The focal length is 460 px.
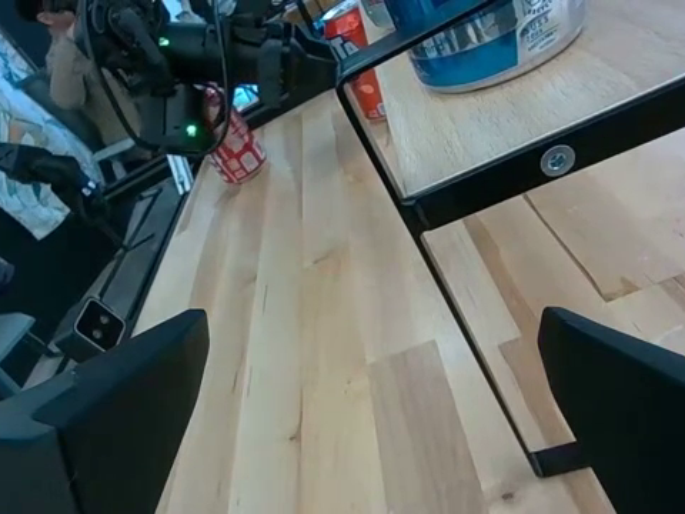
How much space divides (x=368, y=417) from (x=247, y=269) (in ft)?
0.736

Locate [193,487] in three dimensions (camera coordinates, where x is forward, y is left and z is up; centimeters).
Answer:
(28.0, 9.1, -14.1)

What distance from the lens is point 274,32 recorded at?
16.71 inches

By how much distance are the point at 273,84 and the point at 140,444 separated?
395 mm

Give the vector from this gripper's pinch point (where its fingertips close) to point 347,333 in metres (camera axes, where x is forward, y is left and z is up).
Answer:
(0.206, 0.007, -0.033)

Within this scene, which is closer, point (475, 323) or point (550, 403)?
point (550, 403)

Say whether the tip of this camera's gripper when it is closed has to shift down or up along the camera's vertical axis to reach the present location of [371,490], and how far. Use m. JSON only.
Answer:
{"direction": "down", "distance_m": 0.096}

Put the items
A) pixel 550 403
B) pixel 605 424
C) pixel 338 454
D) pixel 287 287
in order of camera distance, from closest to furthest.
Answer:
pixel 605 424, pixel 550 403, pixel 338 454, pixel 287 287

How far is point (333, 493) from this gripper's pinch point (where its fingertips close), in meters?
0.164

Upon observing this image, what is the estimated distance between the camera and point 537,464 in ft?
0.659

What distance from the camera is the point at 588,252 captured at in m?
0.268

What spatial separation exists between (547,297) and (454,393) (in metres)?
0.076

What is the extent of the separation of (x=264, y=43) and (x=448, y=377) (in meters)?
0.331

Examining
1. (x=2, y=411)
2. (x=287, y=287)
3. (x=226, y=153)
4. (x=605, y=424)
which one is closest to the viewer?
(x=2, y=411)

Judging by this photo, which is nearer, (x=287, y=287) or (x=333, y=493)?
(x=333, y=493)

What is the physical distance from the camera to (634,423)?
0.252 feet

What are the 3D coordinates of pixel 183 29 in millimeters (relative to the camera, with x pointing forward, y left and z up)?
(425, 147, 210)

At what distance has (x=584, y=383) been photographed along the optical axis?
9.0 centimetres

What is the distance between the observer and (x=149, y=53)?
1.342 feet

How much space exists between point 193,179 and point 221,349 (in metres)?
0.434

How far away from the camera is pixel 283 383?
12.19 inches

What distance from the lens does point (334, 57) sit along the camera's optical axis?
45.6cm

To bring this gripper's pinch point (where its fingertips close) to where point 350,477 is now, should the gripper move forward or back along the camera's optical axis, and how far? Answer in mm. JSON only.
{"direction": "forward", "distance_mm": 129}

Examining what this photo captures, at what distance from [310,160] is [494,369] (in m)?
0.376

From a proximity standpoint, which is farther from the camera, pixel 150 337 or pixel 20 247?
pixel 20 247

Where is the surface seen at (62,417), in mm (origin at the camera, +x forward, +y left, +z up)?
(60, 37, -21)

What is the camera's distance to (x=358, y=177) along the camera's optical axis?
46.4 cm
